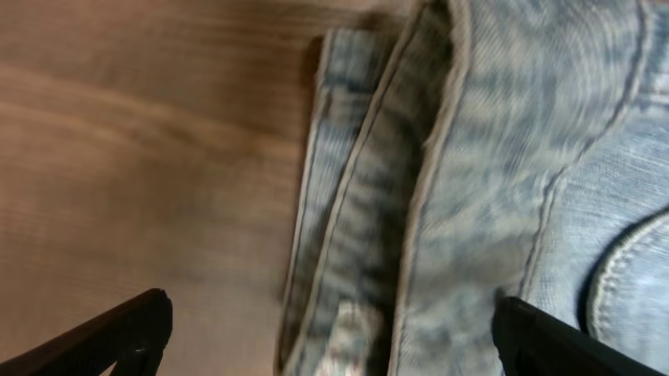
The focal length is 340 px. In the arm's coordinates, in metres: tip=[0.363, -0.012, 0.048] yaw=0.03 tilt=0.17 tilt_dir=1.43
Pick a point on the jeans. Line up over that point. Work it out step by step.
Jeans: pixel (486, 181)
Spot straight below the gripper: (330, 227)
Gap right in the image ≈ 0.067 m
Gap up in the image ≈ 0.022 m
Image right, in the arm's axes = (cos(yaw), sin(yaw)) = (cos(0.03), sin(0.03)) = (1.000, 0.030)
Image up, in the arm's axes = (-sin(yaw), cos(yaw)) = (-0.030, 1.000)
Move = gap right × image right + gap up × image up = 0.067 × (1.000, 0.030) + 0.022 × (-0.030, 1.000) = (0.066, 0.024) m
New position = tip + move = (0.363, -0.012) + (0.066, 0.024) = (0.429, 0.012) m
Distance to move = √(0.066² + 0.024²) = 0.070 m
Lined up to begin with (within 0.02 m)? 0.070 ≥ 0.02, so no
